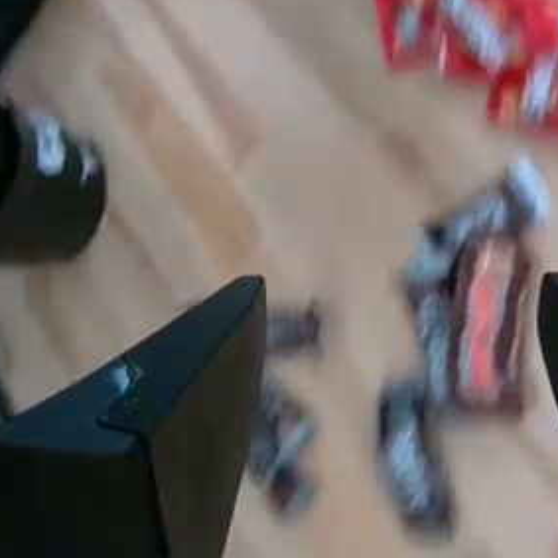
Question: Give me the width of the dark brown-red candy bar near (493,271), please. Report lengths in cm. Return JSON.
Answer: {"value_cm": 3.6}

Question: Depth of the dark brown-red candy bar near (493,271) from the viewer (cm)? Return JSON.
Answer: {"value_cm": 31.4}

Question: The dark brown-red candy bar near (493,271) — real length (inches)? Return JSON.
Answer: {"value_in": 3.5}

